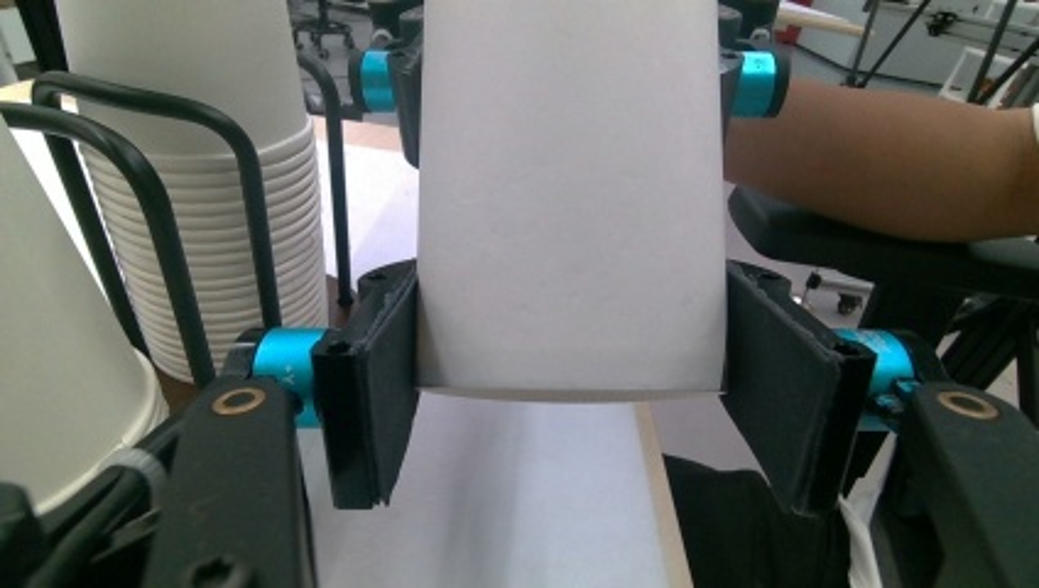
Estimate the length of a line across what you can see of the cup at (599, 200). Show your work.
Real span ≈ 5.3 cm
Edges: (420, 200), (724, 200)
Apparent span = 724 − 420 = 304 px
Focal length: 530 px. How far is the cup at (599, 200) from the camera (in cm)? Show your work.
Distance from the camera = focal length × real span ÷ apparent span = 530 × 5.3 ÷ 304 = 9.2 cm
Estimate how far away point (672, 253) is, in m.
0.090
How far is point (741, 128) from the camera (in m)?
0.309
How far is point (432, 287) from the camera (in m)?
0.093
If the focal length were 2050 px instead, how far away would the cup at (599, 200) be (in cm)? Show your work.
Distance from the camera = focal length × real span ÷ apparent span = 2050 × 5.3 ÷ 304 = 35.7 cm
